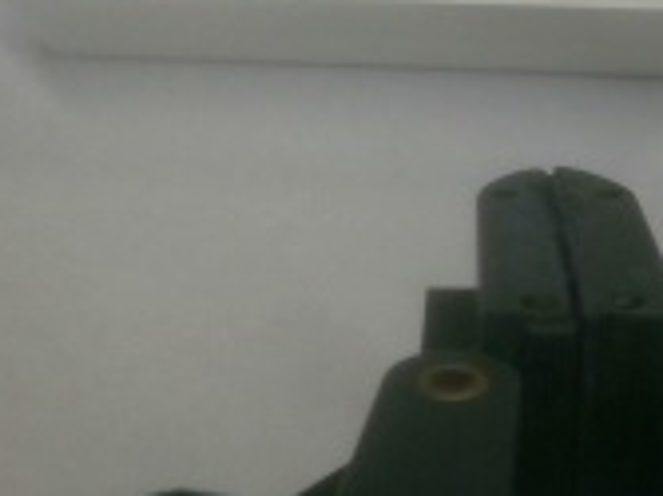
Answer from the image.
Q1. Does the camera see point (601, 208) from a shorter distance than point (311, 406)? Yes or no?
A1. yes

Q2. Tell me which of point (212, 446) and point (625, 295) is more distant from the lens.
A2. point (212, 446)

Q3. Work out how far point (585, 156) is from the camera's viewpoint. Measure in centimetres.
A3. 18.9 cm

